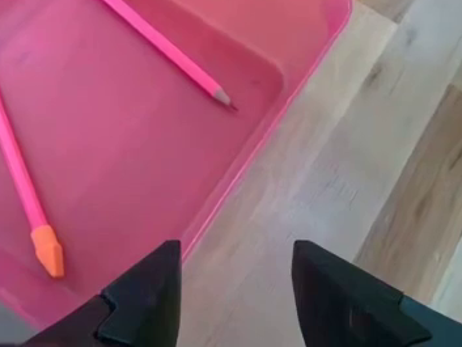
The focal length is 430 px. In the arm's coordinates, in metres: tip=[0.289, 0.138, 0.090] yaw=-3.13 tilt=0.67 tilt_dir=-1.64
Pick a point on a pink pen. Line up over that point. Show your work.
Pink pen: pixel (47, 245)
Spot straight below the gripper: (213, 294)
Gap right in the image ≈ -0.079 m
Gap up in the image ≈ 0.021 m
Image right, in the arm's axes = (cos(yaw), sin(yaw)) = (cos(-3.13), sin(-3.13)) = (-1.000, -0.012)
Image up, in the arm's axes = (-sin(yaw), cos(yaw)) = (0.012, -1.000)
Move = gap right × image right + gap up × image up = -0.079 × (-1.000, -0.012) + 0.021 × (0.012, -1.000) = (0.079, -0.020) m
New position = tip + move = (0.289, 0.138) + (0.079, -0.020) = (0.368, 0.118) m
Distance to move = √(0.079² + (-0.020)²) = 0.081 m
Lined up before the move (within 0.02 m)? 0.081 ≥ 0.02, so no
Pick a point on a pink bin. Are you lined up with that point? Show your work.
Pink bin: pixel (140, 152)
Spot straight below the gripper: (213, 294)
Gap right in the image ≈ -0.038 m
Gap up in the image ≈ 0.073 m
Image right, in the arm's axes = (cos(yaw), sin(yaw)) = (cos(-3.13), sin(-3.13)) = (-1.000, -0.012)
Image up, in the arm's axes = (-sin(yaw), cos(yaw)) = (0.012, -1.000)
Move = gap right × image right + gap up × image up = -0.038 × (-1.000, -0.012) + 0.073 × (0.012, -1.000) = (0.039, -0.073) m
New position = tip + move = (0.289, 0.138) + (0.039, -0.073) = (0.328, 0.065) m
Distance to move = √(0.039² + (-0.073)²) = 0.083 m
Lined up (within 0.02 m)? 0.083 ≥ 0.02, so no
